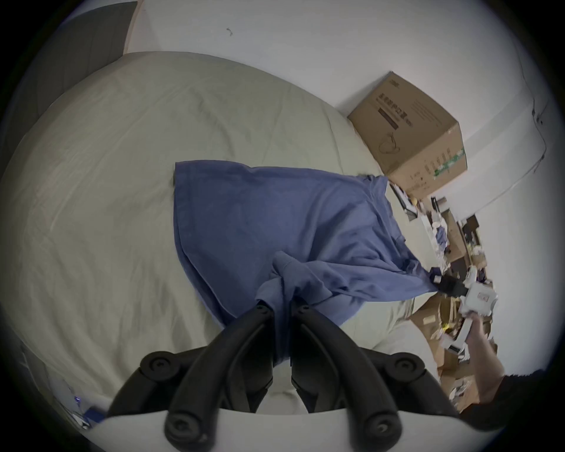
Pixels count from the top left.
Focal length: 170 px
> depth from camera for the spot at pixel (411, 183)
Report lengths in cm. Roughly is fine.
76
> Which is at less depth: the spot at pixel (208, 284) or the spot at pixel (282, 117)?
spot at pixel (208, 284)
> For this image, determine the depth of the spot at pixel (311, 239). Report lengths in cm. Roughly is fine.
25
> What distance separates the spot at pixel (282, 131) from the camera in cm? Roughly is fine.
38
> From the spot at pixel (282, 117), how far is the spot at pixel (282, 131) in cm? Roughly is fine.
9
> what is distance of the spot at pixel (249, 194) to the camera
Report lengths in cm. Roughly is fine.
23
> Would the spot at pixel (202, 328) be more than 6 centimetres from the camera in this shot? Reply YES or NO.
YES
